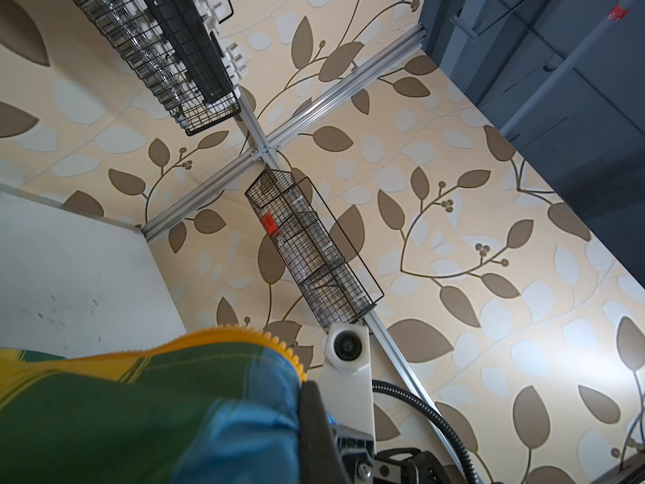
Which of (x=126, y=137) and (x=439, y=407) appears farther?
(x=439, y=407)

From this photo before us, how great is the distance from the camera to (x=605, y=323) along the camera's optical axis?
65.4 centimetres

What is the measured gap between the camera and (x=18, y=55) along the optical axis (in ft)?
1.071

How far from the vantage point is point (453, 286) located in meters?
0.693

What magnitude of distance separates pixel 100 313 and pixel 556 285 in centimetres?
94.5

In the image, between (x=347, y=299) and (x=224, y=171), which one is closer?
(x=347, y=299)

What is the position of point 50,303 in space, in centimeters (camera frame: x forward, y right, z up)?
(38.2, -41.2, -8.7)

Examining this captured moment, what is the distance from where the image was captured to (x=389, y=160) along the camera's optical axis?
76.4 centimetres

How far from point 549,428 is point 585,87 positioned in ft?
8.900

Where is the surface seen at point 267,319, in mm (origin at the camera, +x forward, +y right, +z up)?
(721, -148, -193)

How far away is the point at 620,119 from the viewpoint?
222.2cm

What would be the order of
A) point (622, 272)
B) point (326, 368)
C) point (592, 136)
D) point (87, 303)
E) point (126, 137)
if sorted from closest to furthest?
1. point (326, 368)
2. point (87, 303)
3. point (126, 137)
4. point (622, 272)
5. point (592, 136)

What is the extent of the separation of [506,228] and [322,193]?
45.5 cm

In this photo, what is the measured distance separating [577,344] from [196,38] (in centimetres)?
88.1

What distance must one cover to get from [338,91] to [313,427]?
2.770 ft

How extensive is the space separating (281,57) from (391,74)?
36.8 cm

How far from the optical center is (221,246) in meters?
0.767

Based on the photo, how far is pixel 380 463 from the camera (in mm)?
194

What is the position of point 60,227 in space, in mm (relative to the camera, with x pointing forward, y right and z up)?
(472, -490, 25)

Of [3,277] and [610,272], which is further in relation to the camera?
[610,272]

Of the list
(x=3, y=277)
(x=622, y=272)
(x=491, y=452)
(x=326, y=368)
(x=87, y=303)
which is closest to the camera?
(x=326, y=368)

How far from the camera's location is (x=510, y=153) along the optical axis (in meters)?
0.735

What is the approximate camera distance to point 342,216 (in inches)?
29.35
